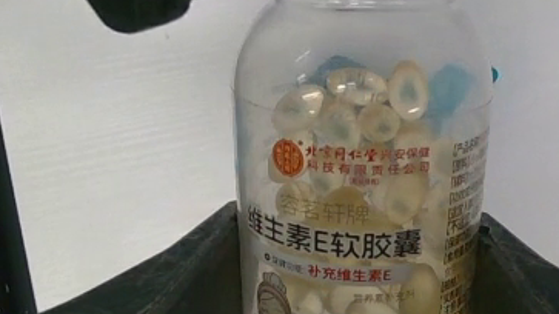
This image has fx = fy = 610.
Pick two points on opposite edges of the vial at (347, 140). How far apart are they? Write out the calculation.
Real span ≈ 4.7 cm
Edges: (236, 140), (485, 140)
Apparent span = 485 - 236 = 249 px
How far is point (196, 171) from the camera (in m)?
0.344
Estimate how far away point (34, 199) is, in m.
0.333
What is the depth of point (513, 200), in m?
0.363
